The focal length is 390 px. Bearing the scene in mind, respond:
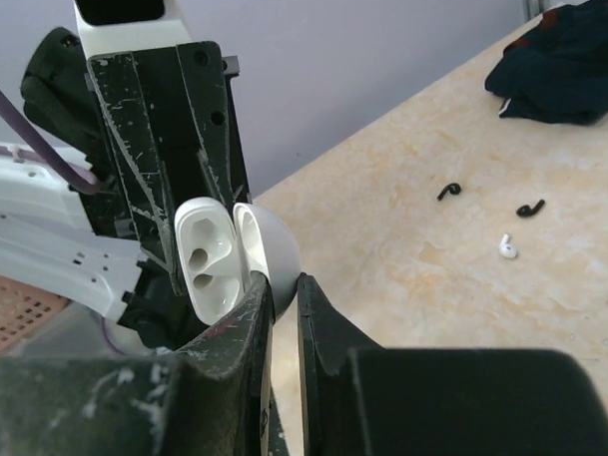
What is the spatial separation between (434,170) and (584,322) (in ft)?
0.917

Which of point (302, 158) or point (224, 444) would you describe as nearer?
point (224, 444)

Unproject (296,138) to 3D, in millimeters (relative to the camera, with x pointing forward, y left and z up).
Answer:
(759, 16, 174)

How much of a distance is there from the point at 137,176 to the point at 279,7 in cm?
55.3

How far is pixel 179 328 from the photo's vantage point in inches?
18.75

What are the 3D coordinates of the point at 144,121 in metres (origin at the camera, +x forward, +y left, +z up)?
(0.184, 0.076, 0.051)

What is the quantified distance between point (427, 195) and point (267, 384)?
480 mm

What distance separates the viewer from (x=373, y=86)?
740mm

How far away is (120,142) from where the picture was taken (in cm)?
17.9

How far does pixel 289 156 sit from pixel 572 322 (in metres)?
0.553

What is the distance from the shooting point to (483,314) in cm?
39.8

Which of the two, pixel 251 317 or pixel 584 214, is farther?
pixel 584 214

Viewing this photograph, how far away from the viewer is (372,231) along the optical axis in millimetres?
544

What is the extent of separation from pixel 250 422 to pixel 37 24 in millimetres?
674

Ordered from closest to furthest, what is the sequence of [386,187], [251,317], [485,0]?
[251,317]
[386,187]
[485,0]

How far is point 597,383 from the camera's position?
0.033 metres

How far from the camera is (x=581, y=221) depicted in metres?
0.411

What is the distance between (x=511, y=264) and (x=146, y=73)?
393 millimetres

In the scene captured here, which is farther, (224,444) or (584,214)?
(584,214)

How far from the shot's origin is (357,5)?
652 millimetres

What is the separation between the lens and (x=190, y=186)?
0.195m

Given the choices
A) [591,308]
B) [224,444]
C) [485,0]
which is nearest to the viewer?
[224,444]

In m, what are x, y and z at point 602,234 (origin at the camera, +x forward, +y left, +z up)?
(0.392, -0.300, -0.007)
